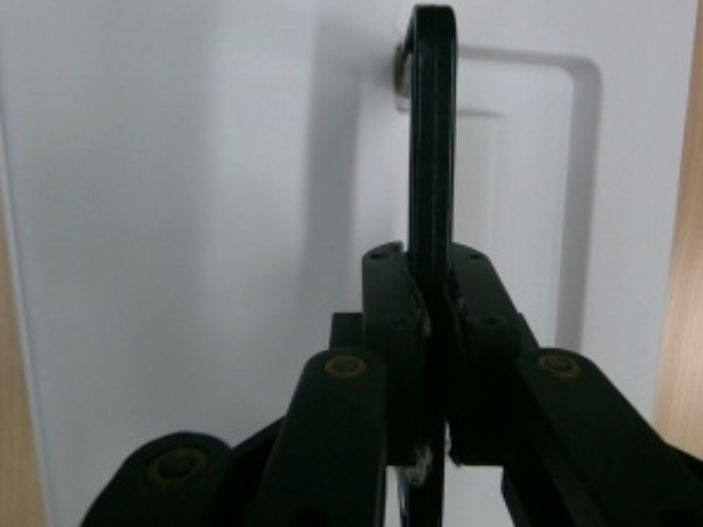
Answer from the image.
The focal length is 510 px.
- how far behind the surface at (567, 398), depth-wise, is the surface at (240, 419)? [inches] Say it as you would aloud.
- nine inches
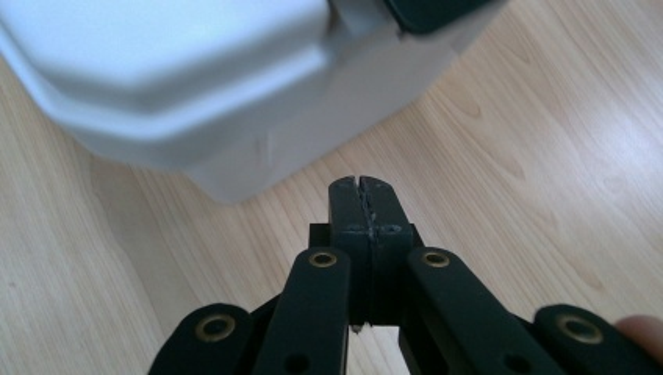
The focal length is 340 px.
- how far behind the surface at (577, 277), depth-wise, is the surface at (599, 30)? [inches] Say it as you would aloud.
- two inches
